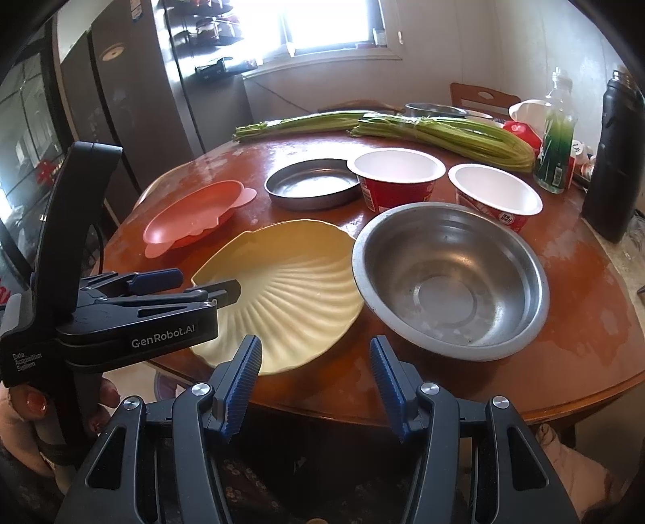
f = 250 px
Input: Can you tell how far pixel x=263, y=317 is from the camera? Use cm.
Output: 18.4 centimetres
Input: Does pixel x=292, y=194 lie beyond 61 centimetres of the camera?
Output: no
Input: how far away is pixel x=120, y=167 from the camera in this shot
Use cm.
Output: 93.6 centimetres
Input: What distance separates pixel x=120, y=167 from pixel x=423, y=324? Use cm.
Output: 152.5 centimetres
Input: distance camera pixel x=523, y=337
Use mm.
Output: 100 millimetres
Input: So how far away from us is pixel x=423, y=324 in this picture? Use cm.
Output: 16.7 centimetres
